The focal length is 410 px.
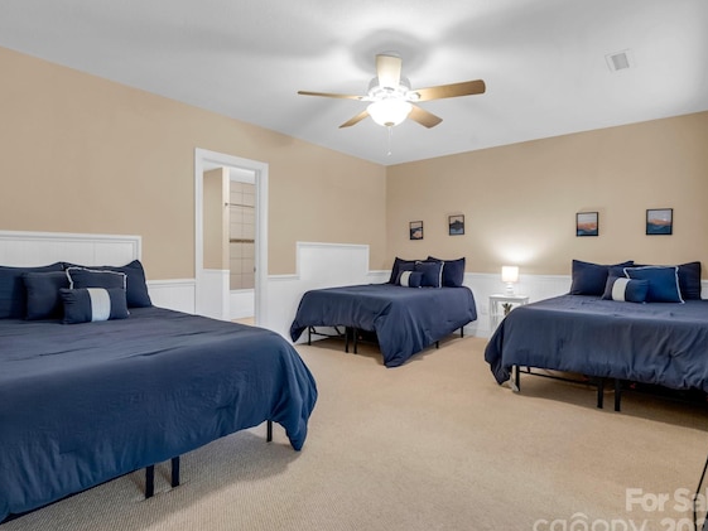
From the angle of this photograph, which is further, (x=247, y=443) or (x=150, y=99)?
(x=150, y=99)

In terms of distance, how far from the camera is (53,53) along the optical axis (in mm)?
3013

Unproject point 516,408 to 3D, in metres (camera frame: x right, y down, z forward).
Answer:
(1.17, 1.02, 2.97)

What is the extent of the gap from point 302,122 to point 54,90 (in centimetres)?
222

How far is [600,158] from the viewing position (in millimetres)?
4688

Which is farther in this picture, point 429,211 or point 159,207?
point 429,211

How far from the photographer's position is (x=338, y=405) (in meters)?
3.00

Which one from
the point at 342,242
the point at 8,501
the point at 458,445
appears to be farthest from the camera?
the point at 342,242

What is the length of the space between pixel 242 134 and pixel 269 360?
3.12 metres

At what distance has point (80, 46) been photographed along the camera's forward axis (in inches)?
114

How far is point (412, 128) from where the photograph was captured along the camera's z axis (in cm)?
477

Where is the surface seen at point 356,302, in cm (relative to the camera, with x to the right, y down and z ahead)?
(3, 38, 434)

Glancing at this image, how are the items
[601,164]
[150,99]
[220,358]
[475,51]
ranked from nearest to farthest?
1. [220,358]
2. [475,51]
3. [150,99]
4. [601,164]

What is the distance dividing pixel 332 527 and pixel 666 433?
221 centimetres

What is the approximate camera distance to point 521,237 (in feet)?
17.3

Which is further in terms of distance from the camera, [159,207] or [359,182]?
[359,182]

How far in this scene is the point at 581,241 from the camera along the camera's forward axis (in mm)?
4849

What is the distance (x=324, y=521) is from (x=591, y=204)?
4548mm

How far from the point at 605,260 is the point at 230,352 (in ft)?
14.4

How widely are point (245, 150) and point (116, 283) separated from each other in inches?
84.6

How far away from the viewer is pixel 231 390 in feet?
6.47

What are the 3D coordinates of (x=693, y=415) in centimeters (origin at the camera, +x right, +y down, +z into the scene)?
(233, 103, 285)

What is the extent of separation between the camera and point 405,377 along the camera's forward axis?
367cm
